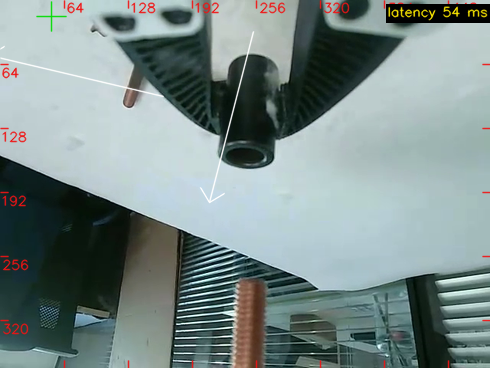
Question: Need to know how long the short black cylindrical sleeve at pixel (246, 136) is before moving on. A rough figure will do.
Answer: Around 4 cm long.

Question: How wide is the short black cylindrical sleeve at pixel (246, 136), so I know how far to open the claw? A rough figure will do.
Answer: It measures about 2 cm.

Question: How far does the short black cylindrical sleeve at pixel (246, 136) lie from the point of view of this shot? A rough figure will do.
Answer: 12 cm or so.

